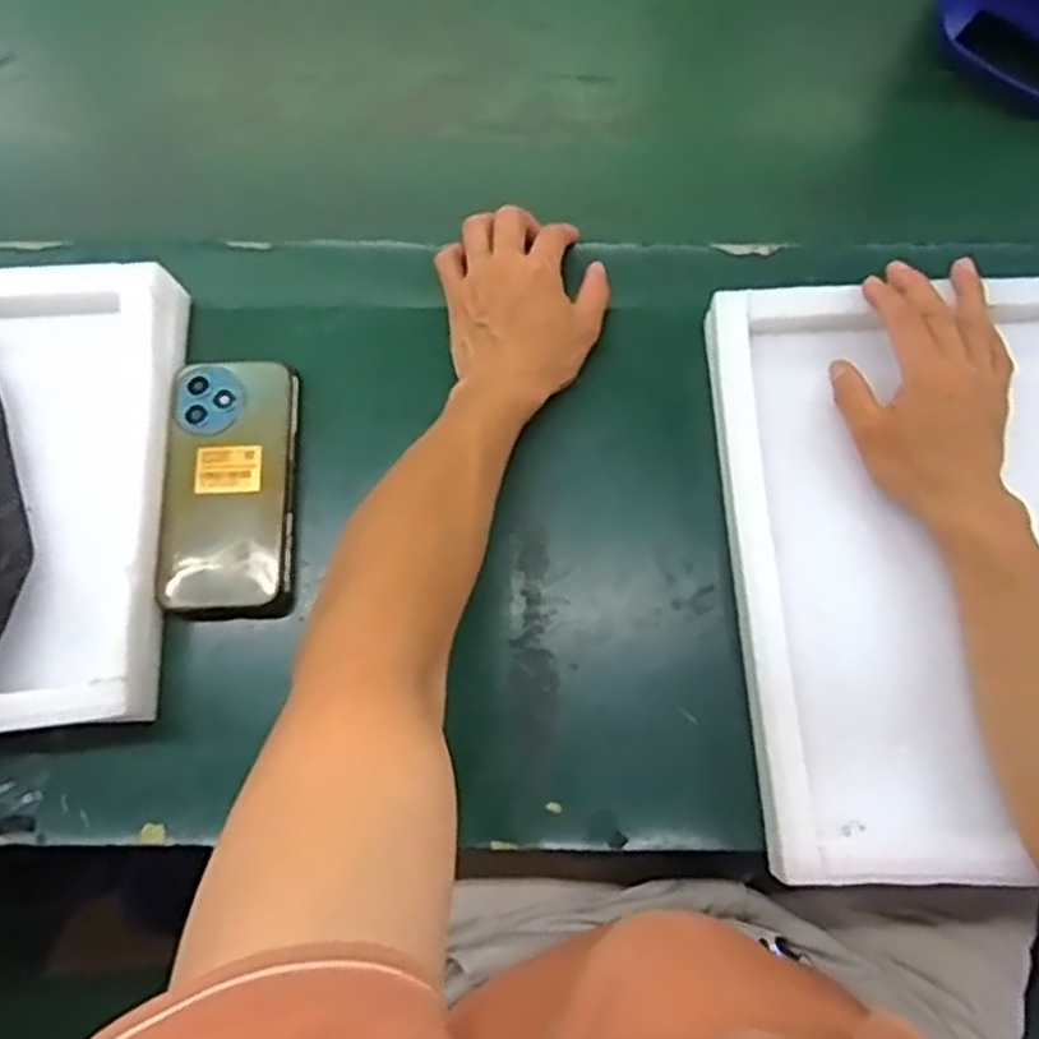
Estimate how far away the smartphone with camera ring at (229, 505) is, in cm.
54.7
